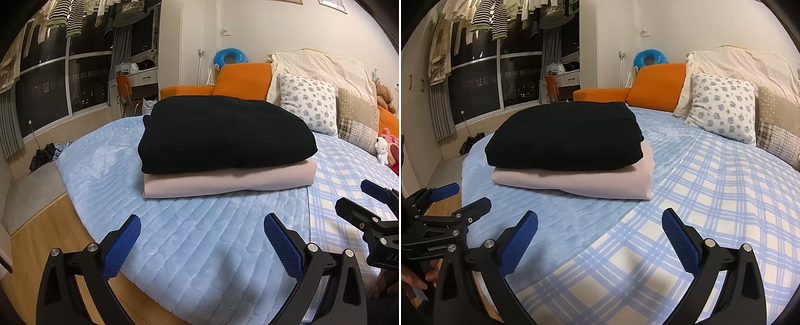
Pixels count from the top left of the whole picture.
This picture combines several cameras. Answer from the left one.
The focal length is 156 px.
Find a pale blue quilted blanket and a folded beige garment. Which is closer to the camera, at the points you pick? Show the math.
Pale blue quilted blanket: pixel (199, 245), depth: about 16.0 cm
Folded beige garment: pixel (229, 181), depth: about 21.8 cm
Comparison: 16.0 < 21.8
Answer: pale blue quilted blanket
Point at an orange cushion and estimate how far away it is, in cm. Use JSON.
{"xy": [244, 77], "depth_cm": 99.1}
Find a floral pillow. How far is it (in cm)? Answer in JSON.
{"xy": [309, 104], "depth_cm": 66.9}
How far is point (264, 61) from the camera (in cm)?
108.5
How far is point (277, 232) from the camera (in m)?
0.087
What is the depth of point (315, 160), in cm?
36.0
